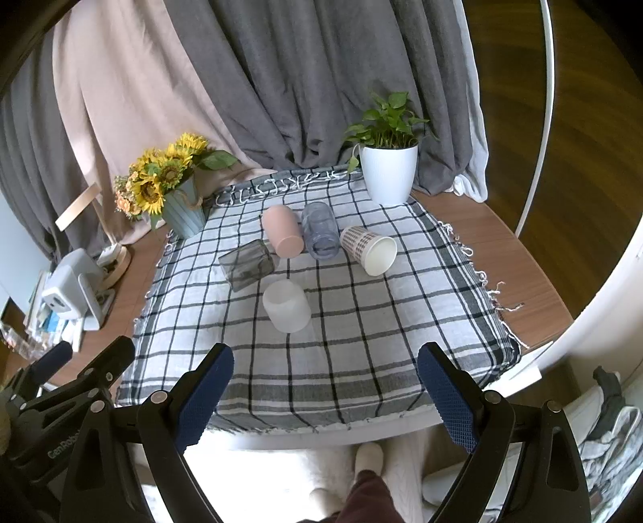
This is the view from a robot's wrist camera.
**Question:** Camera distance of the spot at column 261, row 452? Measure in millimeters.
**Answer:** 846 millimeters

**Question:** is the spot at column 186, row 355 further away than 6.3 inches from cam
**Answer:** yes

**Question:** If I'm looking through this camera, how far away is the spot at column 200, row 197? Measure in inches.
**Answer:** 22.8 inches

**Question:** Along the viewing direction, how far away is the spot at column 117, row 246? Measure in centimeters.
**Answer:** 61.0 centimeters

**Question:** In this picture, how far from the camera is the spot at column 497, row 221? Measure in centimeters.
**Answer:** 49.4 centimeters

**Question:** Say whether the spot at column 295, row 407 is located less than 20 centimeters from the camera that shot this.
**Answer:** no

